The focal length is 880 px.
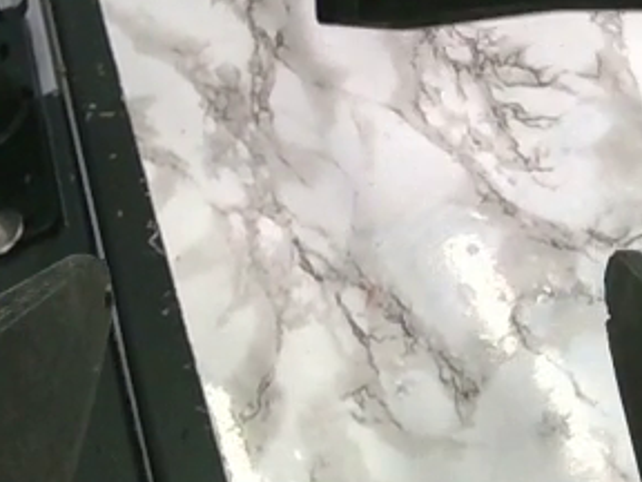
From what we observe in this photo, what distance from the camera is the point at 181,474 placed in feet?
1.355

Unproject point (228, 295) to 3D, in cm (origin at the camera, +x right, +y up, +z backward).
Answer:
(-4.6, -2.7, -45.2)

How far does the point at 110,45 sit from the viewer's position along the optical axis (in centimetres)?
57.1

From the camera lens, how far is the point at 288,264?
1.480 ft

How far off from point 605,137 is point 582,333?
109 millimetres

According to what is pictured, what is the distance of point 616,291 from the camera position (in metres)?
0.137

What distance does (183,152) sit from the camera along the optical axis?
0.507 metres

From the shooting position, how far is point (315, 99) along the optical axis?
0.501 m

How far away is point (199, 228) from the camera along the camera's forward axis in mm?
478

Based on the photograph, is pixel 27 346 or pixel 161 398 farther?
pixel 161 398

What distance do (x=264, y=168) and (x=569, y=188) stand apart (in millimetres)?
166

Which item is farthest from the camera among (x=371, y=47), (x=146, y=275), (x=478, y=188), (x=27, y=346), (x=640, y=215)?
(x=371, y=47)

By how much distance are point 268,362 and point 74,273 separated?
0.957ft

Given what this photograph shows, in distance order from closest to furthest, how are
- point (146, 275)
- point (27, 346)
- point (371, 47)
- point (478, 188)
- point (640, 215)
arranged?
point (27, 346) → point (640, 215) → point (478, 188) → point (146, 275) → point (371, 47)

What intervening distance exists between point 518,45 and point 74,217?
0.268 meters

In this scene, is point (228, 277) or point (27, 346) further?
point (228, 277)

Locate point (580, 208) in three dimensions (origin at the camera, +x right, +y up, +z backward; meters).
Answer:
(0.127, 0.016, -0.422)

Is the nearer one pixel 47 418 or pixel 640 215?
pixel 47 418

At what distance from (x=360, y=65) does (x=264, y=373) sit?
0.621 feet

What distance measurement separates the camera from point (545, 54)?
474 millimetres

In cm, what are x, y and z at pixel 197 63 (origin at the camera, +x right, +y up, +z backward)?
(-7.6, 11.0, -54.0)

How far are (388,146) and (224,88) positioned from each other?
0.116m

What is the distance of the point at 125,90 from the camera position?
545 millimetres
